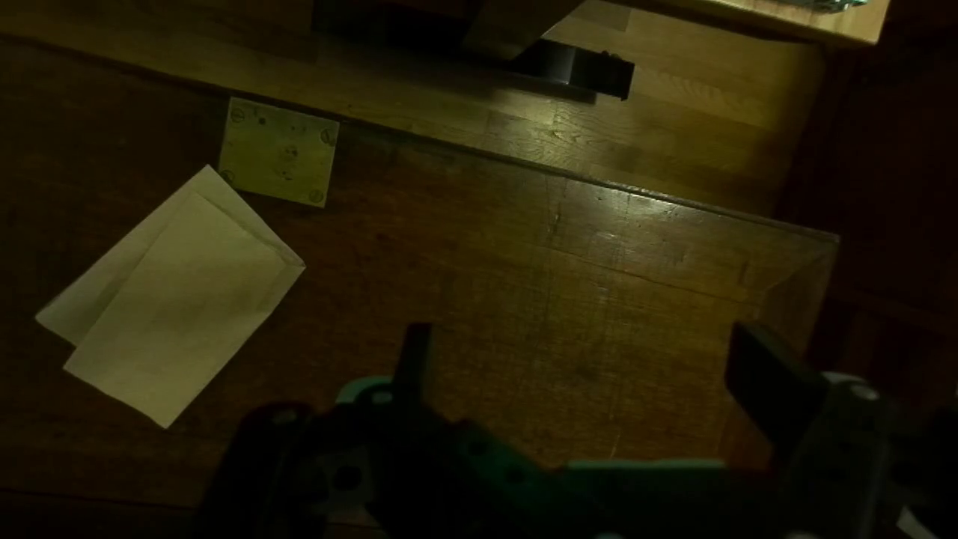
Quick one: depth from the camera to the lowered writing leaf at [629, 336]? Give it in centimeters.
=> Approximately 49.4cm.
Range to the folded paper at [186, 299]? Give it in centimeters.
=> Approximately 42.2cm.
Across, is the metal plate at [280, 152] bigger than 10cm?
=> No.
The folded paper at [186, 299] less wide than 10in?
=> Yes.
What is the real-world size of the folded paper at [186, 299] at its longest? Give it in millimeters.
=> Approximately 186mm.
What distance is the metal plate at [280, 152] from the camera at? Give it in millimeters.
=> Approximately 418mm.
